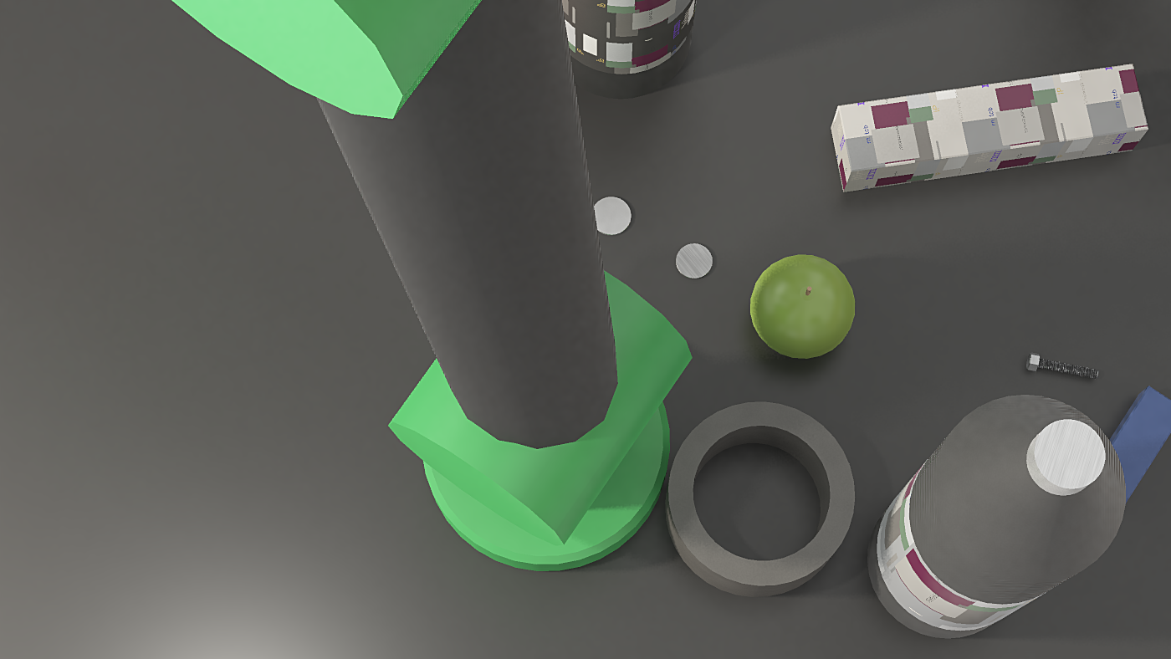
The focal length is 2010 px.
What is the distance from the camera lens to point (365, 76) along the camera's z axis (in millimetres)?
479

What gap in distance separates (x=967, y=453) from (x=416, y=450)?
0.285 meters

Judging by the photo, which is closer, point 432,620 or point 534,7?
point 534,7

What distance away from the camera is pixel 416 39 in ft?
1.529

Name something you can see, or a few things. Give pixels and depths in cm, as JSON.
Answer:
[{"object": "bottle", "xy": [997, 517], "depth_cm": 89.3}, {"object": "block", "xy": [1142, 435], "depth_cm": 114.6}]

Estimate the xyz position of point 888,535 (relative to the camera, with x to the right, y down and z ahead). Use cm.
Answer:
(16.1, 11.0, 106.8)

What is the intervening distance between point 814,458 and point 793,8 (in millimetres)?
292

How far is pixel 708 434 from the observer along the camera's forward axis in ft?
3.676

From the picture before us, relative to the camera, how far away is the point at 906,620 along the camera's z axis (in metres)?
1.125

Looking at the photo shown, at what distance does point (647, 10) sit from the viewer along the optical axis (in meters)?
1.101

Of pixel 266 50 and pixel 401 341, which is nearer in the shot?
pixel 266 50

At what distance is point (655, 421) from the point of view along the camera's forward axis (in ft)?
3.726

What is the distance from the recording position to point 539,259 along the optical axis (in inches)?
28.48

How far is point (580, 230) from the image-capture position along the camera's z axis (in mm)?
746

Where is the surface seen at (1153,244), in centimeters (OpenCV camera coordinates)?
(33.9, -5.1, 119.9)

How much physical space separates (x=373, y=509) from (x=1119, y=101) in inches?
19.60

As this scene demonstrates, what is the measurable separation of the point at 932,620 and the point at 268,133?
1.601 feet

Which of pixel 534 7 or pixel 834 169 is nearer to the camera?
pixel 534 7
